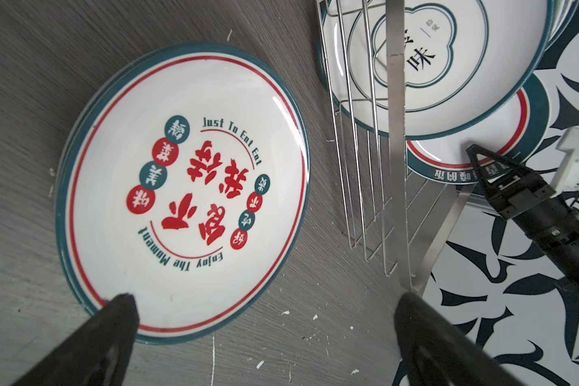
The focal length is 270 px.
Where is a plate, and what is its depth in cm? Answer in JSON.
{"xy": [181, 192], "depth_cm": 19.7}
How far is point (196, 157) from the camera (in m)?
0.202
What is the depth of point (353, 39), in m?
0.266
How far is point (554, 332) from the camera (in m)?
0.652
